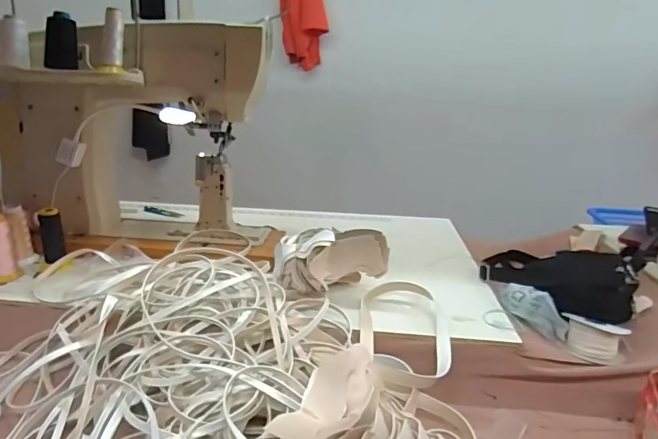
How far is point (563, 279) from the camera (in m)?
0.828
